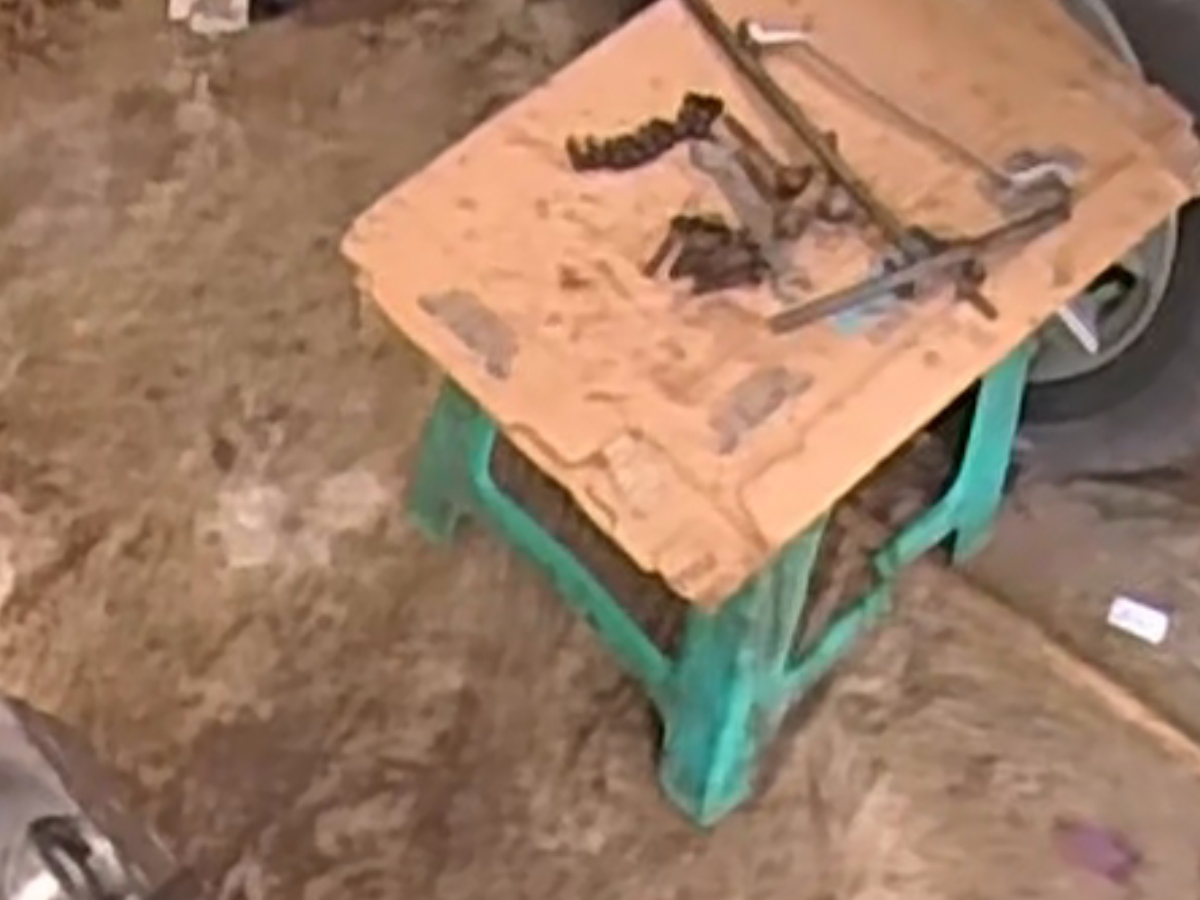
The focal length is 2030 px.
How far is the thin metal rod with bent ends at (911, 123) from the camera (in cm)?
112.8
